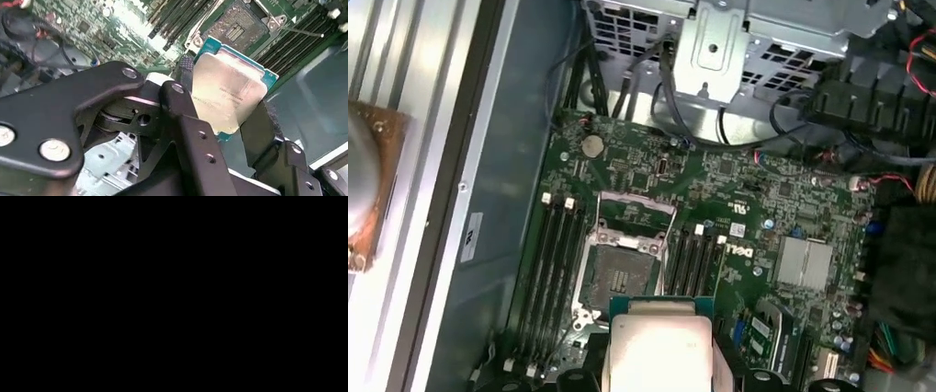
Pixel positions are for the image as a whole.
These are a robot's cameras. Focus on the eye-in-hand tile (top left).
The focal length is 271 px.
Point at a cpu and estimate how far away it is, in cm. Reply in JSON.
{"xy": [227, 92], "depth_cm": 14.7}
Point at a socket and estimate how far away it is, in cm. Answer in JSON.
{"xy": [242, 20], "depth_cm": 29.6}
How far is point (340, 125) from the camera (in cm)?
22.8
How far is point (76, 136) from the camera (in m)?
0.069
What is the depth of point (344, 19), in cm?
28.4
